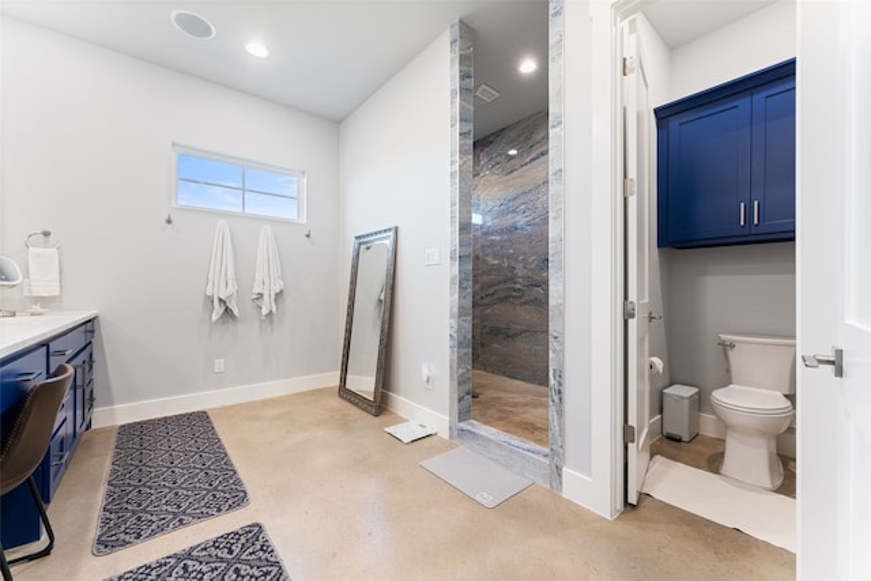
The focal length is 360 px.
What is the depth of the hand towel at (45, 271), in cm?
243.2
